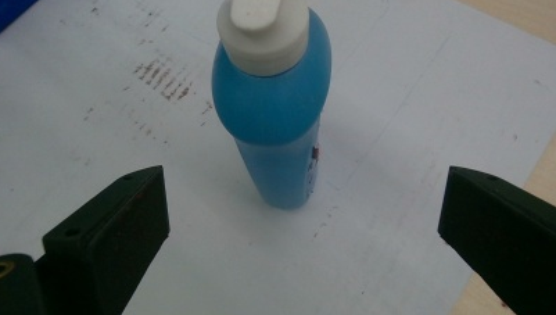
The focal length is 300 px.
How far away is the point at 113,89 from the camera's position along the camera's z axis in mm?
329

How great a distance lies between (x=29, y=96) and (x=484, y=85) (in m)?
0.48

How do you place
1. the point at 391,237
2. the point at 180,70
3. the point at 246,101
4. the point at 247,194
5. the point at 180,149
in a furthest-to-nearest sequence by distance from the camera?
the point at 180,70 > the point at 180,149 > the point at 247,194 > the point at 391,237 > the point at 246,101

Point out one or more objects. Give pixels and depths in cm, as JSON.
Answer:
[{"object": "blue bottle", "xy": [275, 125], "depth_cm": 12.2}]

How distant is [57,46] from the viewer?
14.06 inches

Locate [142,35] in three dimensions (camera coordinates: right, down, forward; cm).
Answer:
(-16.0, -14.3, 35.2)

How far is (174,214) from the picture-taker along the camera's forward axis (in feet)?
0.91

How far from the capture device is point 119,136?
12.15 inches

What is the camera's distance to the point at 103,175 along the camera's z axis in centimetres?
29.5

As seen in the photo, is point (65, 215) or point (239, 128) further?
point (65, 215)

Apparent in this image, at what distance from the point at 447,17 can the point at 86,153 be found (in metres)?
0.41

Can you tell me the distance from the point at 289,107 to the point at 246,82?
1.9cm

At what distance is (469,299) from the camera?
23.5cm

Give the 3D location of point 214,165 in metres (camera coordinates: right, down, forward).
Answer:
(-0.061, 0.008, 0.290)

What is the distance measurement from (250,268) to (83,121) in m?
0.24

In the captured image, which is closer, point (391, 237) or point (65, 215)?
point (391, 237)

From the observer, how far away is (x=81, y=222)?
0.201 feet

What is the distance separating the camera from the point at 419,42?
318 mm
